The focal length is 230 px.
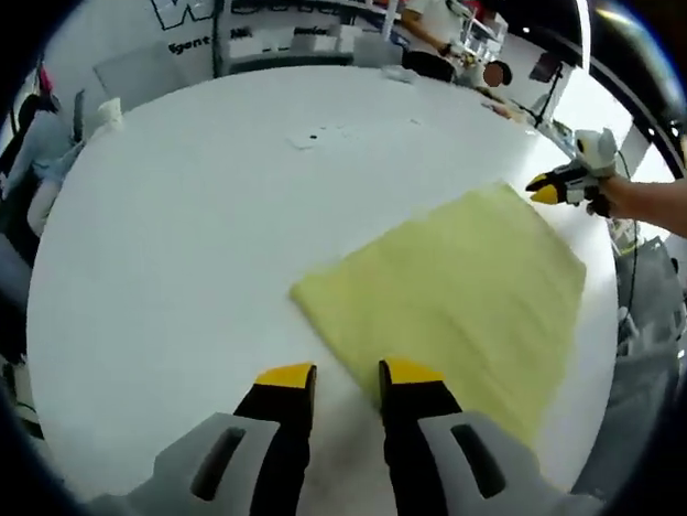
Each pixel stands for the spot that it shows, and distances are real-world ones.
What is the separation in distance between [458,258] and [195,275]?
0.723 ft

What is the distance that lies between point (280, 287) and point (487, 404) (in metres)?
0.176

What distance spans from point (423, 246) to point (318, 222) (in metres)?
0.093

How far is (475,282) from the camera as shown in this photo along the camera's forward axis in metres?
0.182

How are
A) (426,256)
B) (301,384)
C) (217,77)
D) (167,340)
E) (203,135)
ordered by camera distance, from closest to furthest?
(301,384) < (167,340) < (426,256) < (203,135) < (217,77)

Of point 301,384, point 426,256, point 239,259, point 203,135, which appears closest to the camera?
point 301,384

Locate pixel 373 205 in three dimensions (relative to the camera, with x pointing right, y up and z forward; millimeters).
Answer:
(29, 50, 219)

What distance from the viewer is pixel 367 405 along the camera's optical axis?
12.0 cm

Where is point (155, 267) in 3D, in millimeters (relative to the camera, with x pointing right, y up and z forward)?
(-154, -8, 146)

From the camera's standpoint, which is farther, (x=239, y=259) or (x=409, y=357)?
(x=239, y=259)

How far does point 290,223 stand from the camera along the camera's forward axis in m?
0.191

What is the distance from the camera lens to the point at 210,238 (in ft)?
0.559

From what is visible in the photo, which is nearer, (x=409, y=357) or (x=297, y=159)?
(x=409, y=357)

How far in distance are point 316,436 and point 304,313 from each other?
0.079 metres

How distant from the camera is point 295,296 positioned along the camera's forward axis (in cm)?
15.4

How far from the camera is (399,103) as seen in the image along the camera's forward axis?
17.88 inches

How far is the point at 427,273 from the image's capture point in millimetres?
179

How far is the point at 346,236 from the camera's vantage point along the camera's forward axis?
0.191 meters

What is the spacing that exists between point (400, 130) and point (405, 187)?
17.0 centimetres

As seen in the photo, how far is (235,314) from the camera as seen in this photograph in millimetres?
140

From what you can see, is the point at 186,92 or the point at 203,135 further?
the point at 186,92

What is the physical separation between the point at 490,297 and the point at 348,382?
142 mm

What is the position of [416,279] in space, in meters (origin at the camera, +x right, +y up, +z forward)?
(0.057, -0.017, 0.175)
